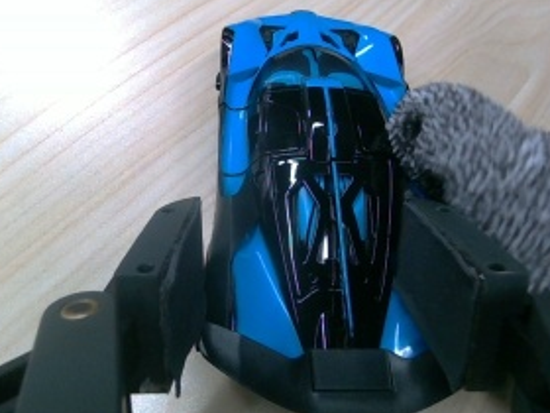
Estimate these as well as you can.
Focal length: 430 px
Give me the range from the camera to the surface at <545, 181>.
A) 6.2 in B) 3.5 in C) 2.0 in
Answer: B) 3.5 in
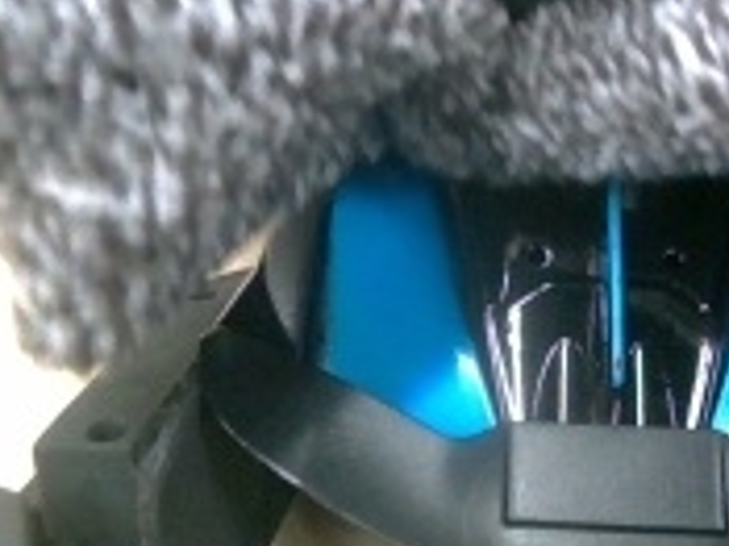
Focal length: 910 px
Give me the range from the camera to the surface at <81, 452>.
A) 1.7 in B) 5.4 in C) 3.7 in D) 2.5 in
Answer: D) 2.5 in
